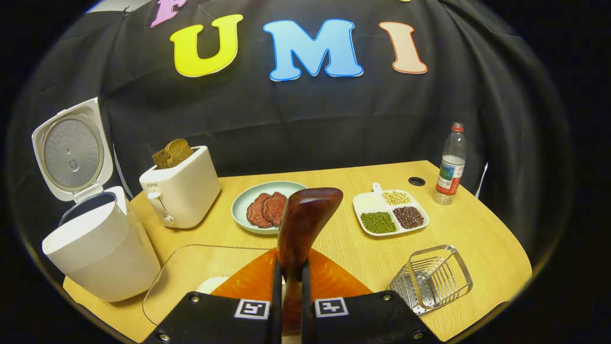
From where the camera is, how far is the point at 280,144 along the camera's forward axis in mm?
702

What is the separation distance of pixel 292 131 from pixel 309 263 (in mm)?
622

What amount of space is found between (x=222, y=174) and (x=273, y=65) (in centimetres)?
52.9

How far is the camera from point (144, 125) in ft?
1.96

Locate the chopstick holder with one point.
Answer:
(433,278)

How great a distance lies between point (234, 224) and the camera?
411 millimetres

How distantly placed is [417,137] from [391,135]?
137 mm

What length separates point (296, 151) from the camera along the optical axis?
2.350 feet

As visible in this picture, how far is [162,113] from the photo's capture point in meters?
0.59

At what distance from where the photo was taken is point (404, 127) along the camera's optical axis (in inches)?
27.01

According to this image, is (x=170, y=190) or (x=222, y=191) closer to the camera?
(x=170, y=190)

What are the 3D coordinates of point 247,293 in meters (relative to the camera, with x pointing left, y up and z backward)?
(0.028, -0.071, -0.075)

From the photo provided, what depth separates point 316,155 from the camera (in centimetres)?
72.7

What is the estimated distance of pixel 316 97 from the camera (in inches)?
25.07

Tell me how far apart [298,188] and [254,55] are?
559 millimetres

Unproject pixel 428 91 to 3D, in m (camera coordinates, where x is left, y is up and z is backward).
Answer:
(-0.534, 0.375, -0.612)

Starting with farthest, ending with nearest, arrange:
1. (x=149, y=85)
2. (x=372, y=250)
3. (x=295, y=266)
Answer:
(x=149, y=85), (x=372, y=250), (x=295, y=266)

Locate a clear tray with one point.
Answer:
(188, 272)

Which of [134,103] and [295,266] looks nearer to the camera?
[295,266]
